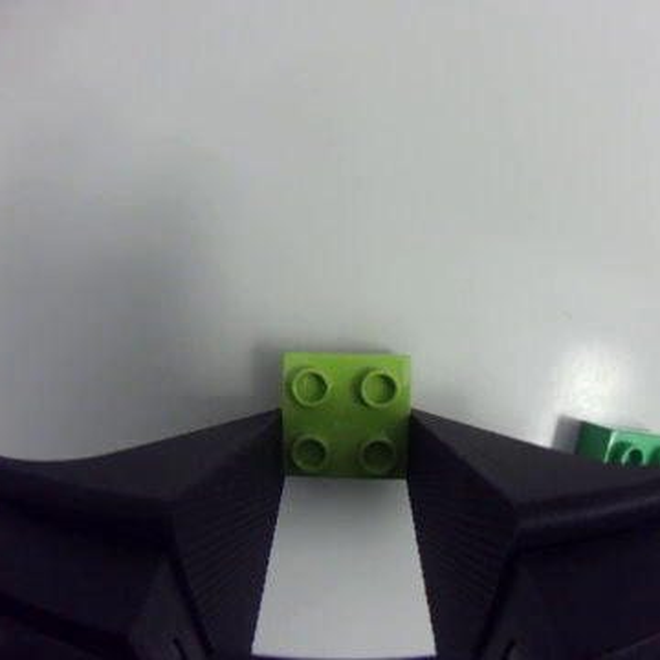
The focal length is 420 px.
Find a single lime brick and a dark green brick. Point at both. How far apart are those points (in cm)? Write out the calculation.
Single lime brick: at (347, 407), depth ~ 10.2 cm
Dark green brick: at (629, 442), depth ~ 9.1 cm
Gap across the image ~ 7.8 cm
Depth gap = 10.2 - 9.1 = 1.1 cm
Distance = sqrt(gap across the image**2 + depth gap**2) = sqrt(7.8**2 + 1.1**2) = 7.9 cm
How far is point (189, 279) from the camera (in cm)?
12.5
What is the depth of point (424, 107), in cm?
12.7
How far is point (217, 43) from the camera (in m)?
0.136
